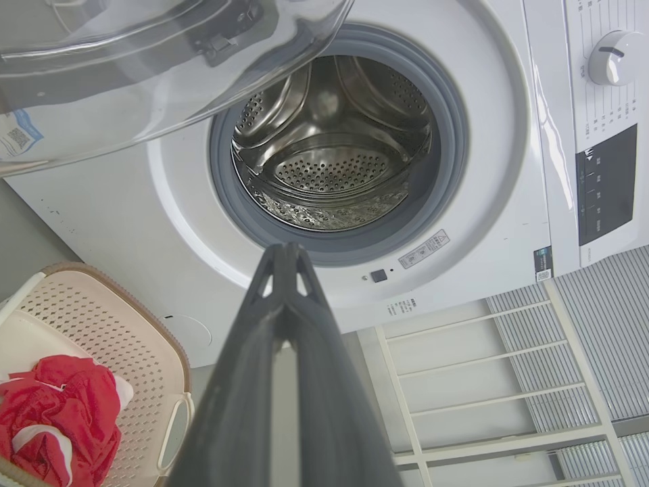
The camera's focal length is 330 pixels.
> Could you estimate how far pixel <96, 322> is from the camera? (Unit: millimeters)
Roughly 482 millimeters.
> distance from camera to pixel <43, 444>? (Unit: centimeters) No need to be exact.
Approximately 33 centimeters.
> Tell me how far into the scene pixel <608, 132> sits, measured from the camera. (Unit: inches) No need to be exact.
That's 17 inches.
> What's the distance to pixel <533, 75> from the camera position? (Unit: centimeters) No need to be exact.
It's roughly 39 centimeters from the lens.
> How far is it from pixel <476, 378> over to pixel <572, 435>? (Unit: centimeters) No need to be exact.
The distance is about 34 centimeters.
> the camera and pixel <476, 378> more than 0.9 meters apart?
yes
